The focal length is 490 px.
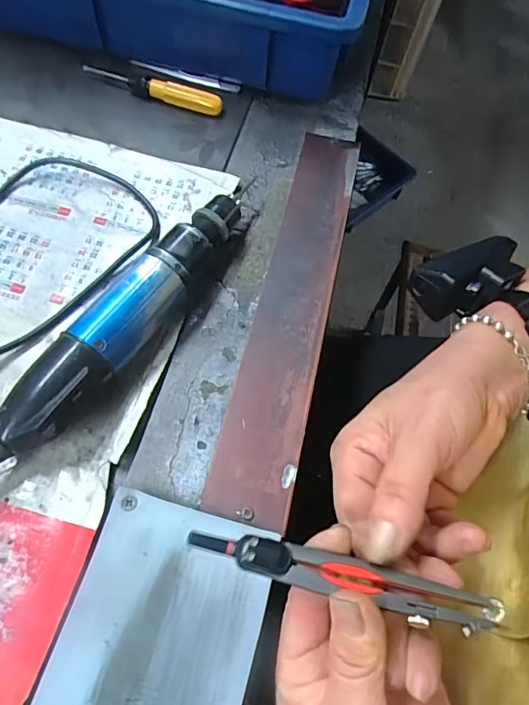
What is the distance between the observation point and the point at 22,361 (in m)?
0.310

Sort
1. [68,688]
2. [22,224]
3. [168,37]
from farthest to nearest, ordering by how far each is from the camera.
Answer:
1. [168,37]
2. [22,224]
3. [68,688]

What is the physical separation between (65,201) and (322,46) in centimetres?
23.7

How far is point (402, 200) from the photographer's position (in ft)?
4.102

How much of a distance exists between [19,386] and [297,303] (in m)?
0.181

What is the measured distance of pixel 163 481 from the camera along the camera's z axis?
281 millimetres

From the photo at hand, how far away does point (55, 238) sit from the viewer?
1.164 ft

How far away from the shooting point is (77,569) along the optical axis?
254 millimetres

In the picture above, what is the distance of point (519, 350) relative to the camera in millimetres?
262

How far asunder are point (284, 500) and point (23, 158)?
335mm

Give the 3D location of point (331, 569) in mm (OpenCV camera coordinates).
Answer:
(28, 91, 204)

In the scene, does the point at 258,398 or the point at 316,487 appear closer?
the point at 258,398

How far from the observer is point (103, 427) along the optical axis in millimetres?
292

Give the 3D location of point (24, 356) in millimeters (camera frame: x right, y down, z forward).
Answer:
(-153, 3, 311)

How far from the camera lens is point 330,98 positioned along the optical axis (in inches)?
17.16

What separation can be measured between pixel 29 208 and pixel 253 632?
325mm

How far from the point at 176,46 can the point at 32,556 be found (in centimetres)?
41.1

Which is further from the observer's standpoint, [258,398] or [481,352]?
[258,398]

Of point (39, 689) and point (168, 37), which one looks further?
point (168, 37)

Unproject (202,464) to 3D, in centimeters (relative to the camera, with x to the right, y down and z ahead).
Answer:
(-3.7, 6.6, 28.8)

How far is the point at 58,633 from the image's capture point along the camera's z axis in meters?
0.240

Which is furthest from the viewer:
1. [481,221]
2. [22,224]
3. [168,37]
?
[481,221]

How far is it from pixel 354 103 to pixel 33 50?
0.961ft
